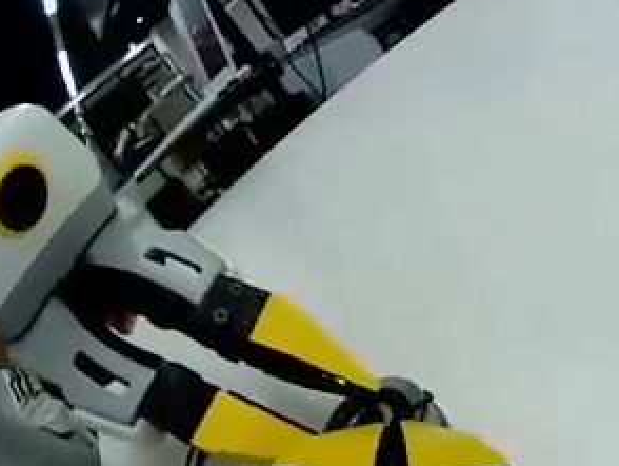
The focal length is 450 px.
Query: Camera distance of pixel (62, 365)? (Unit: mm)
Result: 143 millimetres
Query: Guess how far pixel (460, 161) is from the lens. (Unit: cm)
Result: 27 centimetres
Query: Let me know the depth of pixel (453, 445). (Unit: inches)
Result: 3 inches
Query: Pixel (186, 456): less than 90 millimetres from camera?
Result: no
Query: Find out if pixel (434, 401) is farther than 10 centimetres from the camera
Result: yes
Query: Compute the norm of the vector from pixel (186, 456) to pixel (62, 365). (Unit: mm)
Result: 105 millimetres
